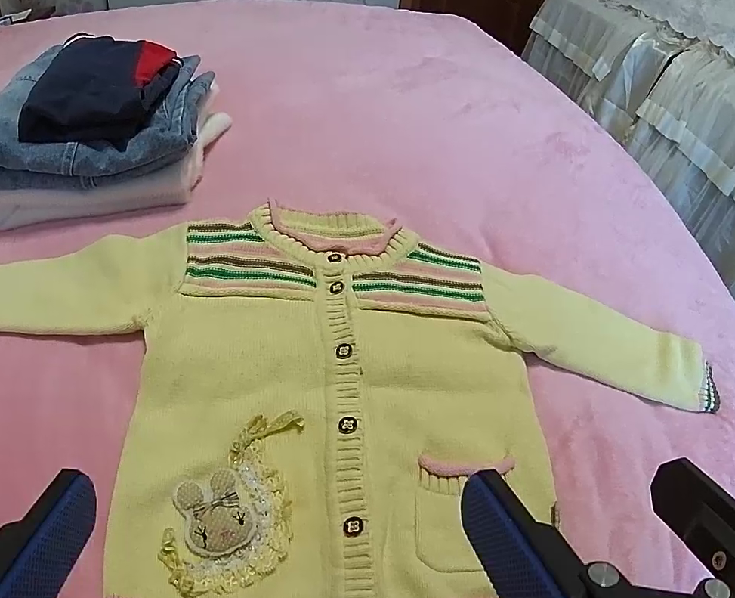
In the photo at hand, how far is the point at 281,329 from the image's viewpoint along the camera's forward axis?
1.197 ft

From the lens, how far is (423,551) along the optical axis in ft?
0.867

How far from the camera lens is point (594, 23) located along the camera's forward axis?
141.6cm

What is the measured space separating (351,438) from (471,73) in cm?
92.6

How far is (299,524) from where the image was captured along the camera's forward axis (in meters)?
0.265

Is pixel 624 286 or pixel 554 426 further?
pixel 624 286

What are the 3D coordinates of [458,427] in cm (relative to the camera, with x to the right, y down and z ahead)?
(7.0, 9.3, 33.2)

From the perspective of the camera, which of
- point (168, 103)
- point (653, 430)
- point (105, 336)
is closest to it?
point (105, 336)

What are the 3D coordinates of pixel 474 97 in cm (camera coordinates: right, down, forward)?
(22.1, -39.1, 83.4)

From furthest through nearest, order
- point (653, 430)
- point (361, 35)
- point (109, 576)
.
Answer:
point (361, 35) > point (653, 430) > point (109, 576)

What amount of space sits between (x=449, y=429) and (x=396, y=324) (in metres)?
0.101

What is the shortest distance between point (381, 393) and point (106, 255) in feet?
0.921

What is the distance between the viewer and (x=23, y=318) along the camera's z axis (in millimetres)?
322

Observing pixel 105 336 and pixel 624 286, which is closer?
pixel 105 336

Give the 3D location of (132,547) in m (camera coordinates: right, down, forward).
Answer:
(-0.139, 0.152, 0.227)

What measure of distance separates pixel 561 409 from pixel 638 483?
0.336 ft

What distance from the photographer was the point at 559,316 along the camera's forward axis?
0.441 metres

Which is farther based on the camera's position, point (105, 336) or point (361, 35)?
point (361, 35)

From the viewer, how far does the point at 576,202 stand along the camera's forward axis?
61.6 cm

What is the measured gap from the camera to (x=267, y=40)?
3.120 ft

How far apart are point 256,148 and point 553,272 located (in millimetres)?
398

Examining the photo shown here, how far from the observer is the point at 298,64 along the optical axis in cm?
83.3

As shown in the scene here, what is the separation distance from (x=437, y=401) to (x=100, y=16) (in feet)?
5.163
